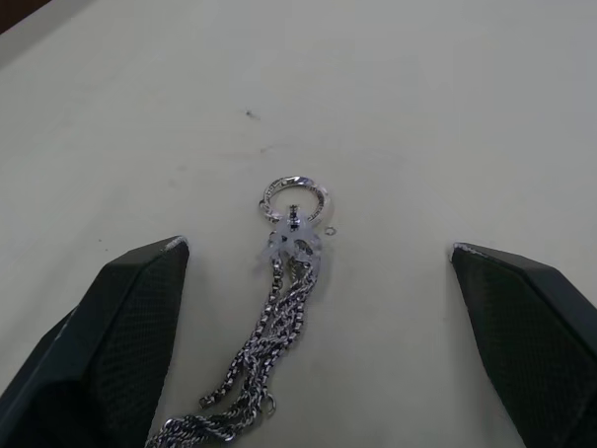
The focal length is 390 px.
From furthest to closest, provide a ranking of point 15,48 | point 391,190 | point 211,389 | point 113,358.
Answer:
1. point 15,48
2. point 391,190
3. point 211,389
4. point 113,358

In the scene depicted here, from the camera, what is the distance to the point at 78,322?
6.0cm

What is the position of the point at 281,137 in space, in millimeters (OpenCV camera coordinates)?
(-6, -29, 131)

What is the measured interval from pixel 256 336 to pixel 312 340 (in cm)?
1.4

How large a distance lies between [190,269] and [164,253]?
0.059 feet

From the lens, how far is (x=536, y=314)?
0.224 feet

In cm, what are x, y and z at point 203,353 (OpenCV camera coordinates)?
(-2.3, 3.1, 9.1)

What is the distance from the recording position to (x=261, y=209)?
11.4 centimetres

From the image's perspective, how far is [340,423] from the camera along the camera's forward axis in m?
0.08

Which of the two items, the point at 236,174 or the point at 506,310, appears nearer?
the point at 506,310

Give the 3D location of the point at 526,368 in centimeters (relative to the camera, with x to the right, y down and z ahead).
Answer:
(4.2, 2.6, 7.1)

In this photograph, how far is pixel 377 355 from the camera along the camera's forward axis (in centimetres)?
9.1

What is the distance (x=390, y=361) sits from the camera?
0.09 metres

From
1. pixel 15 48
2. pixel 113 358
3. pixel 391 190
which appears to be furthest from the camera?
pixel 15 48

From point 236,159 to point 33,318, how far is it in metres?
0.07

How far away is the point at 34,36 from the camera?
17.5cm

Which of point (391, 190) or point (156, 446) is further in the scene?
point (391, 190)

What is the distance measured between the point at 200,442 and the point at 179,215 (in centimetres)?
6.1

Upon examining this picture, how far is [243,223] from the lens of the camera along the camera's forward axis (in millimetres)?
112

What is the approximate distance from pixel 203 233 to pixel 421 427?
0.240 feet

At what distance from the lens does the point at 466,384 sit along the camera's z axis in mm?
88

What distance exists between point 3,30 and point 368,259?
200mm

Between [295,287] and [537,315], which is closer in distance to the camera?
[537,315]
